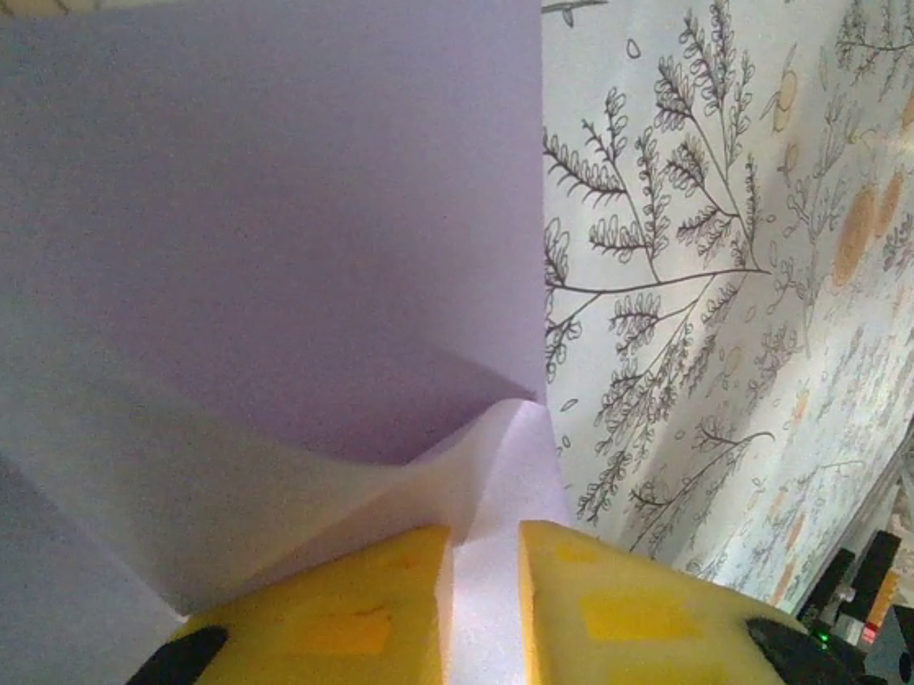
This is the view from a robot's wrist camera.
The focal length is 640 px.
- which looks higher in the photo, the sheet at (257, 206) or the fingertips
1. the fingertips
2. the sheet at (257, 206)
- 2. the sheet at (257, 206)
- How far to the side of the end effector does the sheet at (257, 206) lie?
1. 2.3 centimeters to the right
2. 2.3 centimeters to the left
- 2. 2.3 centimeters to the left
